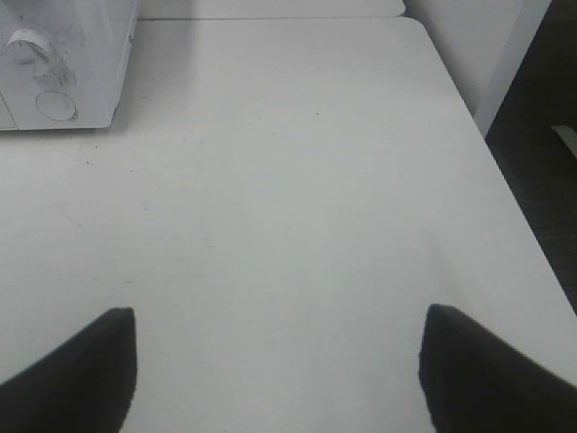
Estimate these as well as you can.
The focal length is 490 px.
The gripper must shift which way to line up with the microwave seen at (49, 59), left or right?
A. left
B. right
A
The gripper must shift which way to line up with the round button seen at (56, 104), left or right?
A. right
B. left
B
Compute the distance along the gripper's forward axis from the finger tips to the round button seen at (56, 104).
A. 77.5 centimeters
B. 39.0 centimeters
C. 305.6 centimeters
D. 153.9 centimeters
B
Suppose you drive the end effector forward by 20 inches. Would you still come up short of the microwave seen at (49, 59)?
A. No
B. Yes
A
